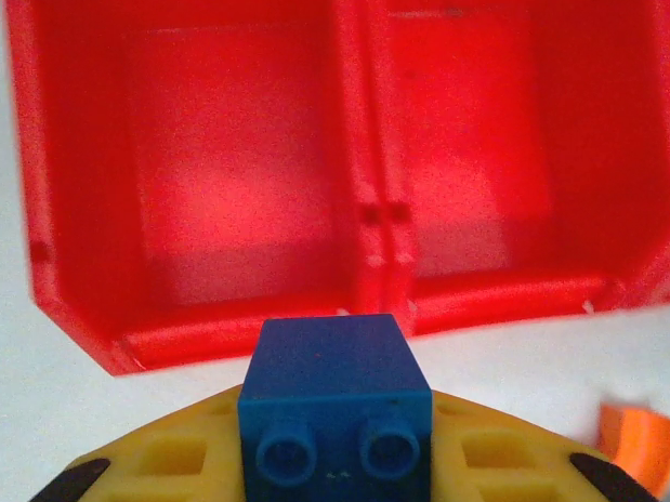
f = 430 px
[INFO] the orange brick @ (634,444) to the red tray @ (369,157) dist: 8.4 inches.
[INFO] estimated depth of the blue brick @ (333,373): 2.8 inches.
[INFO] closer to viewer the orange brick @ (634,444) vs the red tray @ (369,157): The red tray.
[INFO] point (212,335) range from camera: 7.1 inches.
